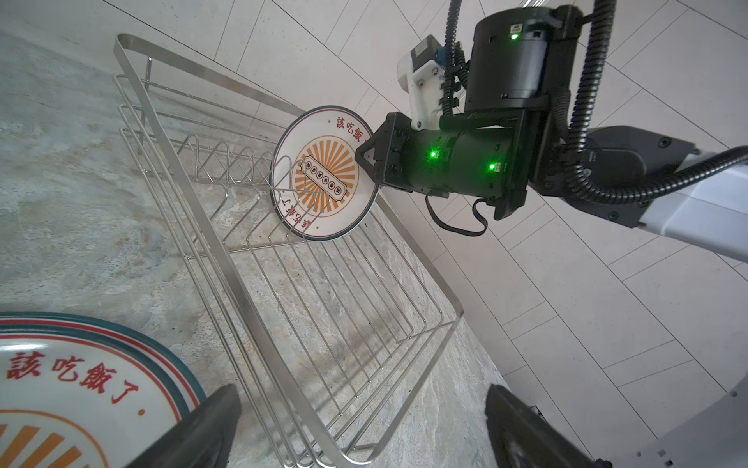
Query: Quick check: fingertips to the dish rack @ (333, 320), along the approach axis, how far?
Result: 0.22 metres
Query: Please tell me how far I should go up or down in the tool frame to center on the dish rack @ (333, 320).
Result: 0.16 metres down
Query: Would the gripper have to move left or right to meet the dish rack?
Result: left
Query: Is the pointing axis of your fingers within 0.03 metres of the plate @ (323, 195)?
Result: no
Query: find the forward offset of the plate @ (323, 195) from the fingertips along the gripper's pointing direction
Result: 0.32 metres
